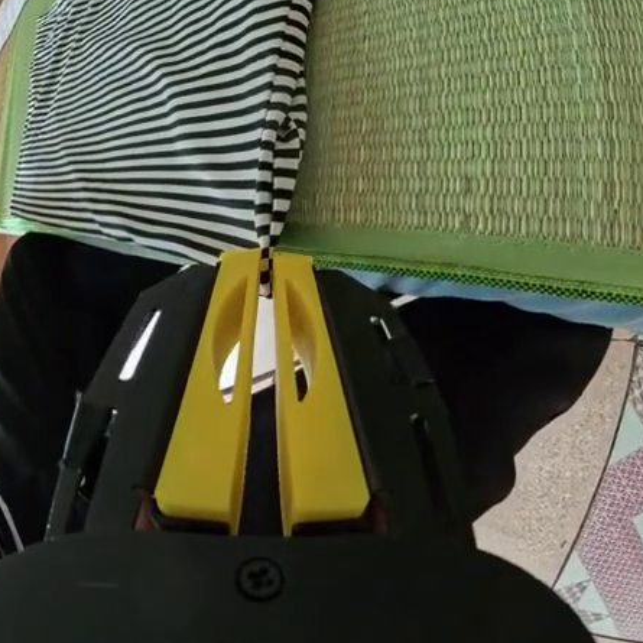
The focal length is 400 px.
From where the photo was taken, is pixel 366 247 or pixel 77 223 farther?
pixel 77 223

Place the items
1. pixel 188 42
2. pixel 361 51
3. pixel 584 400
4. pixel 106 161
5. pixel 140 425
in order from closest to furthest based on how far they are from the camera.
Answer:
pixel 140 425, pixel 361 51, pixel 188 42, pixel 106 161, pixel 584 400

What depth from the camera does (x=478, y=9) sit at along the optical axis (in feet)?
0.542

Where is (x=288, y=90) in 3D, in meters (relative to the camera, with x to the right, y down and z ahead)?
(-0.018, -0.144, 0.226)

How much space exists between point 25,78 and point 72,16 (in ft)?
1.001

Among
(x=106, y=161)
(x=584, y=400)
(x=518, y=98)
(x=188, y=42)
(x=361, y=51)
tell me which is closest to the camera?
(x=518, y=98)

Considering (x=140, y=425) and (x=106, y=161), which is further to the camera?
(x=106, y=161)

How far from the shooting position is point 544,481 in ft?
2.592

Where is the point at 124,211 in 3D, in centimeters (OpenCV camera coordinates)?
(-19.0, -10.4, 35.1)

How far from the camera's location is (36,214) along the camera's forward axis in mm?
510

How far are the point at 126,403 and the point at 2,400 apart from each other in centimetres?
55.5

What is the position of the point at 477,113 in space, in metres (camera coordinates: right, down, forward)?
(0.081, -0.100, 0.179)

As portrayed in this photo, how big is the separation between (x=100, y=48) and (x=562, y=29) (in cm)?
49.3

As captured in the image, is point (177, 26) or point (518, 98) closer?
point (518, 98)

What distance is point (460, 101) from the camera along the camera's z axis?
0.183 m

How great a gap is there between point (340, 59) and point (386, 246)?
122 mm

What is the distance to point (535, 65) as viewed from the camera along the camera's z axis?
0.514 feet

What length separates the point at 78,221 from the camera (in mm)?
426

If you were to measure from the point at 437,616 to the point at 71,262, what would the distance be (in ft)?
2.006

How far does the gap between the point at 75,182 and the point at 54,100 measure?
0.655 feet

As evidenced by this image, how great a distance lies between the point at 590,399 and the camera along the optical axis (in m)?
0.717

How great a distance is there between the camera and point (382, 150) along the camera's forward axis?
0.213 metres

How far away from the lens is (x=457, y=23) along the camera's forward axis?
17.4 centimetres
